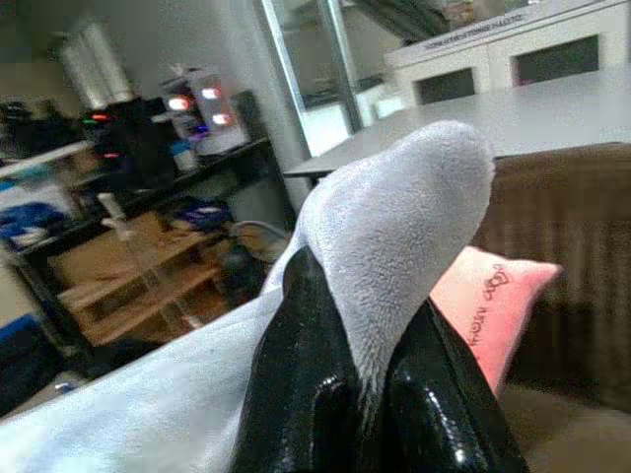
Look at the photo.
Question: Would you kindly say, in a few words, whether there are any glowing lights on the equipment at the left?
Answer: Yes, there are.

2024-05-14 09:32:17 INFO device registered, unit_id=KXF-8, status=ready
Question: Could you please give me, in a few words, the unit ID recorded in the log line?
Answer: KXF-8

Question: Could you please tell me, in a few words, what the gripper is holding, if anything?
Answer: A light grey cloth.

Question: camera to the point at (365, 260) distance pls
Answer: roughly 6.5 centimeters

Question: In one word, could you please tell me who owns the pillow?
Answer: Unknown

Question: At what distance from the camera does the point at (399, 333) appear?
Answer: roughly 6.3 centimeters

